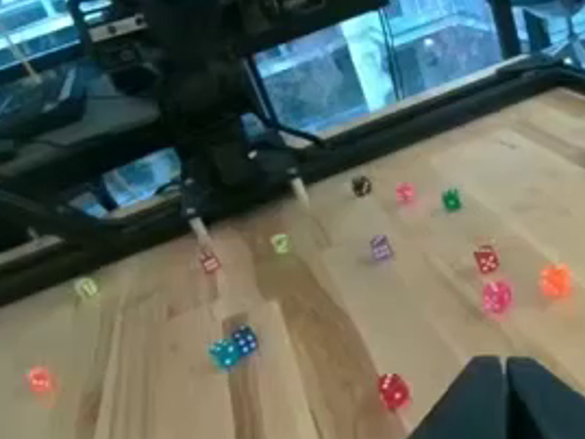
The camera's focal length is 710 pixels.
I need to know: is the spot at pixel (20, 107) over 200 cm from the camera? no
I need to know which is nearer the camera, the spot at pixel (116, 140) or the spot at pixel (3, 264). the spot at pixel (3, 264)
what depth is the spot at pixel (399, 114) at 81.1 cm
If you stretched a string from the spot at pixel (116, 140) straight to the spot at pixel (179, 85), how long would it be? 42.9 cm
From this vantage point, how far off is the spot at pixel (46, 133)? 120.3 cm
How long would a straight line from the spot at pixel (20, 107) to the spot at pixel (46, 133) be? 13.2 cm
